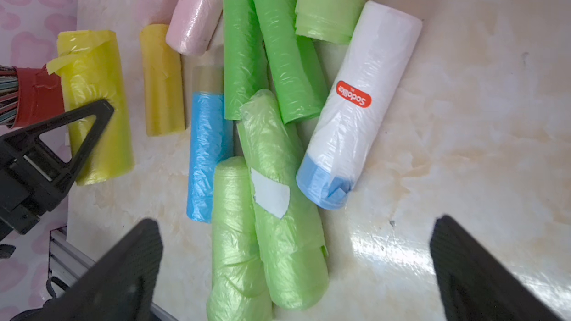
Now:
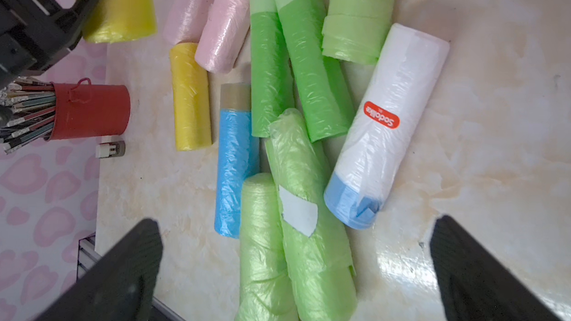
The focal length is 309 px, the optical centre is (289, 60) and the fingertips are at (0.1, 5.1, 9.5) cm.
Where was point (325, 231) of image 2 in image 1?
[297, 212]
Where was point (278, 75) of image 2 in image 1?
[252, 56]
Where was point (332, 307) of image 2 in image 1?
[303, 287]
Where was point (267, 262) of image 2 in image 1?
[240, 246]
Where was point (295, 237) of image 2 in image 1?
[267, 219]
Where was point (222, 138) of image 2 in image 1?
[195, 122]
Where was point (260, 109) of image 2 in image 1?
[233, 91]
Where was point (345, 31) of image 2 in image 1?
[318, 9]
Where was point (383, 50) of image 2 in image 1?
[356, 29]
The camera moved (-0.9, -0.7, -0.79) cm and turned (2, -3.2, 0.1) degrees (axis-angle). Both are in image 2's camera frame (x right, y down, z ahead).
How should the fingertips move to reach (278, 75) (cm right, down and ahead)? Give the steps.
Same point in image 1: (252, 56)
Lens distortion: small
Corrected for the turn = (252, 56) rotated by (-2, 3.2, -0.1) degrees = (269, 67)
Disparity in x = 269 - 278 = -9 px, too small to triangulate
Depth by eye ≈ 30.6 cm
Right of the camera = (x - centre x) × depth / focal length = (278 - 289) × 30.6 / 309 = -1.1 cm
Down from the camera = (y - centre y) × depth / focal length = (75 - 60) × 30.6 / 309 = 1.5 cm
Offset = (right, down, depth) - fingertips = (-1.1, 1.5, 30.6) - (0.1, 5.1, 9.5) = (-1.2, -3.6, 21.1) cm
Between the fingers? no
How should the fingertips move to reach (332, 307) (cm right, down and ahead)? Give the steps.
Same point in image 1: (303, 287)
Lens distortion: small
Corrected for the turn = (303, 287) rotated by (-2, 3.2, -0.1) degrees = (321, 305)
Disparity in x = 321 - 332 = -11 px
Pixels from centre = 321 - 289 = 32 px
Depth = (focal length × move right - pixels from centre × move ahead) / disparity = (309 × (-0.9) - 32 × (-0.79)) / (-11) = (-278.1 - (-25.28)) / (-11) = -252.82 / (-11) = 23.0 cm
Right of the camera ≈ 3.2 cm
Down from the camera ≈ 17.2 cm
Offset = (right, down, depth) - fingertips = (3.2, 17.2, 23.0) - (0.1, 5.1, 9.5) = (3.1, 12.1, 13.5) cm
Between the fingers? no
